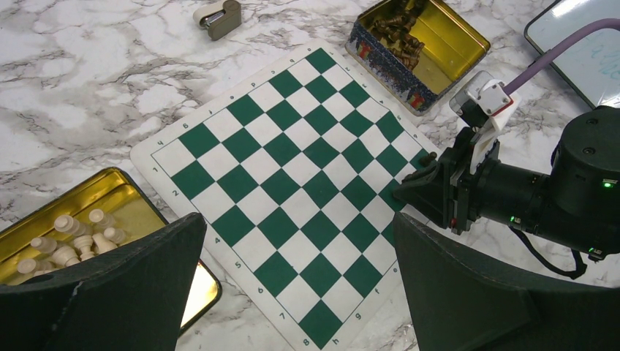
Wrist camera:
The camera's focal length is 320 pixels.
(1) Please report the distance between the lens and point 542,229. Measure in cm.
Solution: Roughly 27.3 centimetres
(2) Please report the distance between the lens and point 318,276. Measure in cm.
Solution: Roughly 36.7 centimetres
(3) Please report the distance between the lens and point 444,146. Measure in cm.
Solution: Roughly 48.0 centimetres
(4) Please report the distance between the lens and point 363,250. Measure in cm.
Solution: Roughly 39.1 centimetres
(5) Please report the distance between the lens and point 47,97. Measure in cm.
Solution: Roughly 37.4 centimetres
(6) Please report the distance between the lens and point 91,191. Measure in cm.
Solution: Roughly 31.6 centimetres
